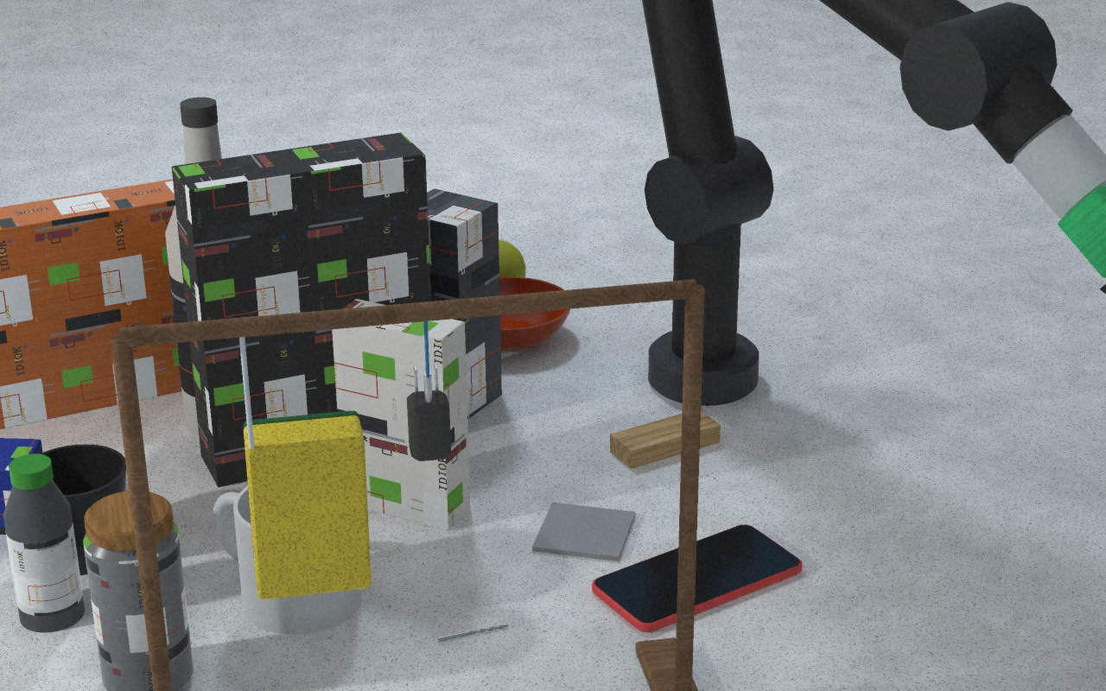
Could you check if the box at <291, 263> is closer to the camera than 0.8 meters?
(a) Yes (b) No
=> (b)
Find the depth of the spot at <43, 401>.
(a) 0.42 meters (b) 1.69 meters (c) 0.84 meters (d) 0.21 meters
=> (b)
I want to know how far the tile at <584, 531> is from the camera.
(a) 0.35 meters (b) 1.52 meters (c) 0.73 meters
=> (b)
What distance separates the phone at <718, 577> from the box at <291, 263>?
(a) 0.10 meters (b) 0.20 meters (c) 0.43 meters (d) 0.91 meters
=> (c)
